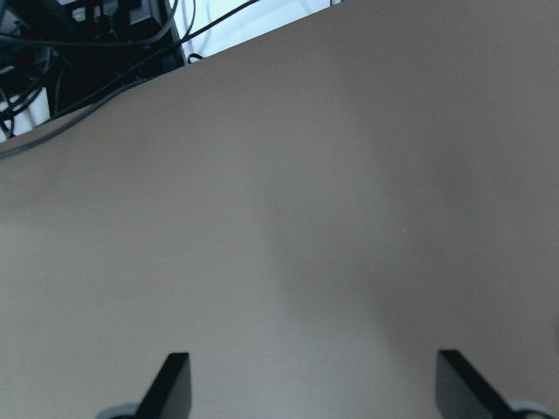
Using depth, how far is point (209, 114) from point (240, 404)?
From point (209, 114) to point (240, 404) it is 26.9 cm.
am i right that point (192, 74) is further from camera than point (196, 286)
yes
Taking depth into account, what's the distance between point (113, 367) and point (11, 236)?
Point (11, 236) lies at a distance from point (113, 367) of about 18.0 cm.
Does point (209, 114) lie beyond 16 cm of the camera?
yes
